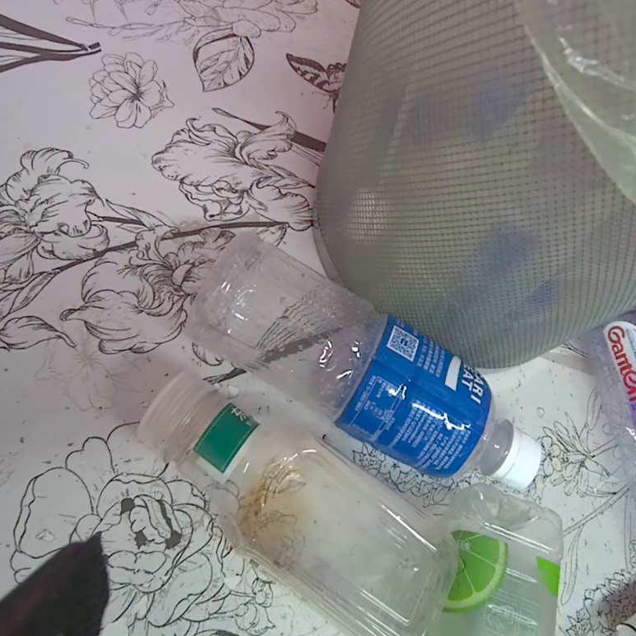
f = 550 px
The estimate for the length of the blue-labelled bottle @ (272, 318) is twenty-three centimetres.
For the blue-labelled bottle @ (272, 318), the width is six centimetres.
